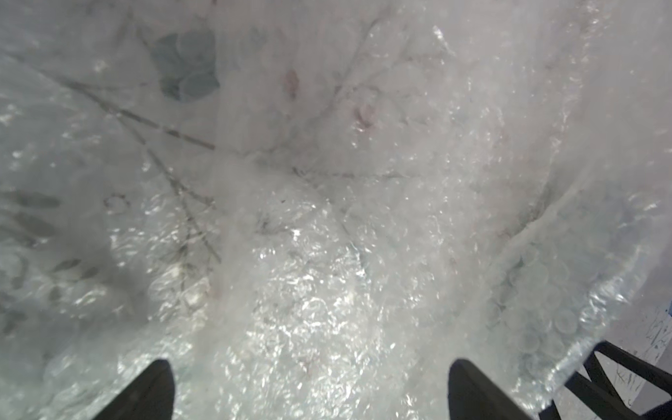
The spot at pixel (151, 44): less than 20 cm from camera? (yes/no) Yes.
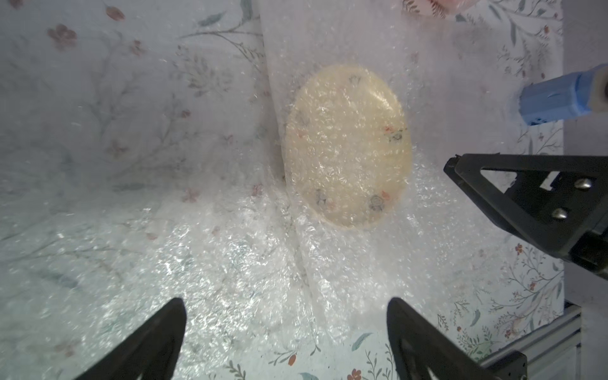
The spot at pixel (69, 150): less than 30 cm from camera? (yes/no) Yes.
